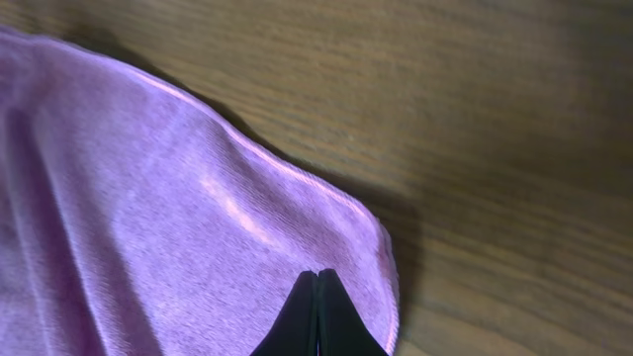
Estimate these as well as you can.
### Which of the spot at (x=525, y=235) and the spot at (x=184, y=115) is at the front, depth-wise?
The spot at (x=525, y=235).

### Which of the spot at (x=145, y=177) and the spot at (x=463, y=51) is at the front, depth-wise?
The spot at (x=463, y=51).

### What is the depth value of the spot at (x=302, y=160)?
0.171 metres.

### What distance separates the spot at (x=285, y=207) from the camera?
0.169 metres.

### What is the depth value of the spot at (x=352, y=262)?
0.158 metres.

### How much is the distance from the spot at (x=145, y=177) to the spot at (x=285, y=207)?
0.089 metres.

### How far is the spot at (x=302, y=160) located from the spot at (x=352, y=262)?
0.058 metres.

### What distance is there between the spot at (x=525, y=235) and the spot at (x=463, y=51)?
0.092 metres.

